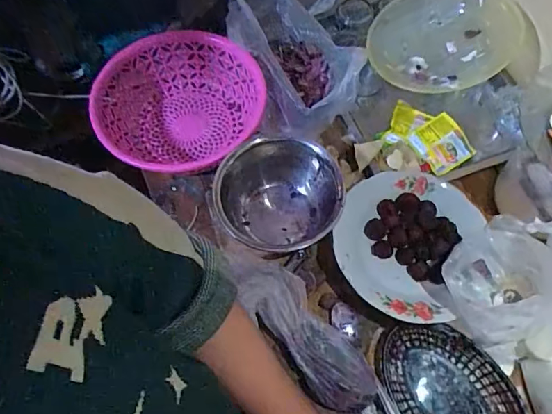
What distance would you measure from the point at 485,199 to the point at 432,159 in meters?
0.104

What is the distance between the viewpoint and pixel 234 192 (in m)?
0.670

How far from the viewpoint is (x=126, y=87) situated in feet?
2.640

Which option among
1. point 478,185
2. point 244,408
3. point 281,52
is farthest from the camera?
point 281,52

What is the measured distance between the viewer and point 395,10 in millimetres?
777

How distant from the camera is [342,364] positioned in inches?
21.93

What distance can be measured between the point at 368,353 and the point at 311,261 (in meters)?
0.144

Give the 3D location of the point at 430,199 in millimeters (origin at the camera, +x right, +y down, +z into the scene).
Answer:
(214, -11, 646)

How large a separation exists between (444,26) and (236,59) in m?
0.341

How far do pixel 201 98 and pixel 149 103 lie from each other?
0.294 feet

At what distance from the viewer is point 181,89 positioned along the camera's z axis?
836mm

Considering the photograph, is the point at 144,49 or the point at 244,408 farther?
the point at 144,49

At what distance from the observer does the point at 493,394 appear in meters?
0.591

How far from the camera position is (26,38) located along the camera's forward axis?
1.583 meters

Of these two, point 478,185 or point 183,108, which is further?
point 183,108

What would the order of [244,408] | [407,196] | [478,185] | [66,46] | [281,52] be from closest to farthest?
[244,408]
[407,196]
[478,185]
[281,52]
[66,46]

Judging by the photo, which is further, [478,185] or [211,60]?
[211,60]

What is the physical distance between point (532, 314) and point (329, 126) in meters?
0.382

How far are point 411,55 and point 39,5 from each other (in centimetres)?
127.8

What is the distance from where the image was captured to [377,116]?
2.851 ft

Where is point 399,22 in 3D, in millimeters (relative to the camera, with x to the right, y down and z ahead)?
(206, -308, 777)

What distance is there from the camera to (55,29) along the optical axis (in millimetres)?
1581

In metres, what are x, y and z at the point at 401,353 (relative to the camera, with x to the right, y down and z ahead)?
(0.168, 0.196, 0.622)
